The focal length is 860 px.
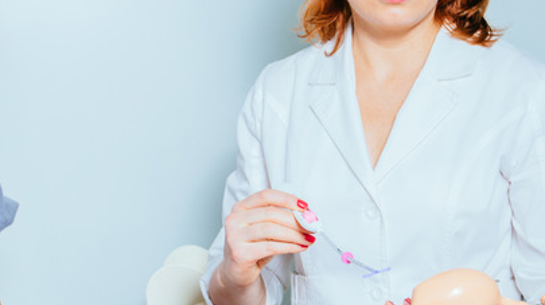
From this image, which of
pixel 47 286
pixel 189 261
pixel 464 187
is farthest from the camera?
pixel 47 286

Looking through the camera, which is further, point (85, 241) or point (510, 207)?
point (85, 241)

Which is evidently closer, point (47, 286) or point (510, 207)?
point (510, 207)

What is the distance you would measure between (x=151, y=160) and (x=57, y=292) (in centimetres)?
35

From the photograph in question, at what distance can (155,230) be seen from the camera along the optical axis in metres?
1.91

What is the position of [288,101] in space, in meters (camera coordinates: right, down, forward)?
(0.03, -0.09, 1.44)

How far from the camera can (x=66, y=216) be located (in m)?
1.83

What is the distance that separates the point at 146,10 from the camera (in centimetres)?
183

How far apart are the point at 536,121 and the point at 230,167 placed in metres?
0.81

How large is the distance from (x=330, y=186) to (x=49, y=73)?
74 centimetres

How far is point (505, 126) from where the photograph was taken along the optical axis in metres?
1.30

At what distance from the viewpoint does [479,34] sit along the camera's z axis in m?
1.38

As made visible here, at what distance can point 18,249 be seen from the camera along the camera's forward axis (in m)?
1.81

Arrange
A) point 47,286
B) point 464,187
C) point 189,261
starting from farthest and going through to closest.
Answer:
point 47,286, point 189,261, point 464,187

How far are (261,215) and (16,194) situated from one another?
0.81 meters

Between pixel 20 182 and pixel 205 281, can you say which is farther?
pixel 20 182

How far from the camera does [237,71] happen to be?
1.92 meters

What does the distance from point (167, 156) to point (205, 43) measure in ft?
0.86

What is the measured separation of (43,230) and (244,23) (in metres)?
0.63

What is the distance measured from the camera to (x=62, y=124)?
70.8 inches

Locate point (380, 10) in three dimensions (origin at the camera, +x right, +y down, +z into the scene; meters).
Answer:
(0.16, -0.21, 1.29)

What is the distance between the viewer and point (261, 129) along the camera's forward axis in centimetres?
144

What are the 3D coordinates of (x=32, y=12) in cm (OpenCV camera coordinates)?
(-49, -29, 174)
